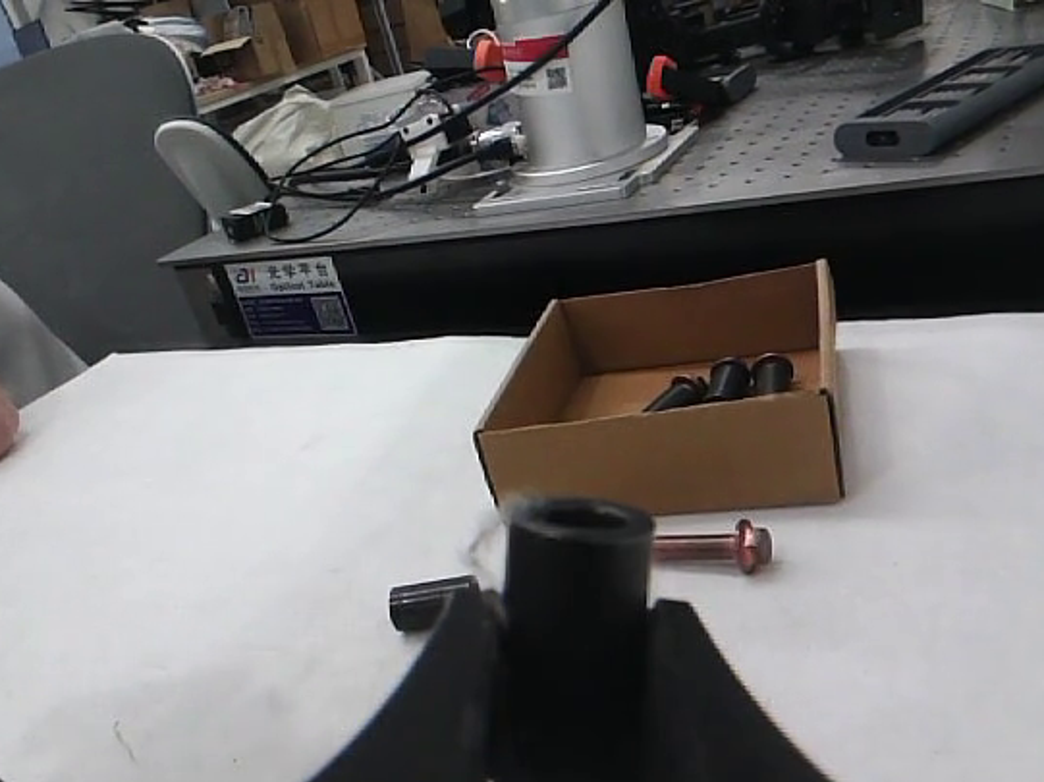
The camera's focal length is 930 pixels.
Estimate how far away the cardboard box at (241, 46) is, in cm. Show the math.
Actual span ~ 23.5 cm
Opposite edges: (204, 59), (285, 32)
Apparent span = sqrt((285 - 204)**2 + (59 - 32)**2) = 85 px
Distance from the camera = focal length * actual span / apparent span = 930 * 23.5 / 85 = 257.1 cm
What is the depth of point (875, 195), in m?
0.529
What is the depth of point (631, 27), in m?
0.768
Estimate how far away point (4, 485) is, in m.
0.590
